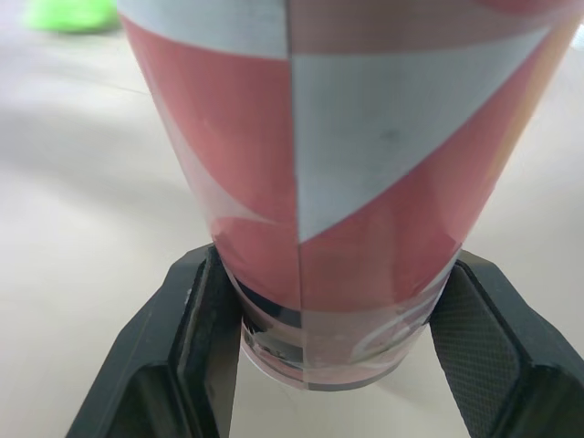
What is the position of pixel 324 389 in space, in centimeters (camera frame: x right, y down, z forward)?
(0.7, 3.8, 8.0)

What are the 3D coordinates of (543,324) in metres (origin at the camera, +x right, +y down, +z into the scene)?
(0.043, 0.018, 0.061)

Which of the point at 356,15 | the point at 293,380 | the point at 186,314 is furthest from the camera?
the point at 293,380

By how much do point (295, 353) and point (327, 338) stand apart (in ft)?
0.034

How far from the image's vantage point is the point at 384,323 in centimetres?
6.5

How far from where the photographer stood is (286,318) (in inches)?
2.54

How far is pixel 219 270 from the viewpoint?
2.87 inches

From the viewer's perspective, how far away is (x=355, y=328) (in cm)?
6.4

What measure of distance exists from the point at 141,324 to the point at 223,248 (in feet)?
0.061

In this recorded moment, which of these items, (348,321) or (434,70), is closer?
(434,70)

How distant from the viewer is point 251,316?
0.073m

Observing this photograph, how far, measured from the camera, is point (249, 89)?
4.5cm

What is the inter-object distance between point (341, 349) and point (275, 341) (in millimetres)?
14

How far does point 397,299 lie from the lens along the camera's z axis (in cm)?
6.2

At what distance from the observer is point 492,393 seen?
0.204 feet

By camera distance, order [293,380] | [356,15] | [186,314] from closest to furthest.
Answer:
1. [356,15]
2. [186,314]
3. [293,380]

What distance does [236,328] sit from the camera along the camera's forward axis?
3.06 inches

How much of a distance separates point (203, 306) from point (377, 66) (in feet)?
0.155

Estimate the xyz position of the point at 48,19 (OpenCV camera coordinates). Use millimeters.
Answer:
(-261, -214, 382)

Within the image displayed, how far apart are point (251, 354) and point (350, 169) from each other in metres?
0.055

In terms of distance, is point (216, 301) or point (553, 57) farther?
point (216, 301)

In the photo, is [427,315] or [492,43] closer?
[492,43]
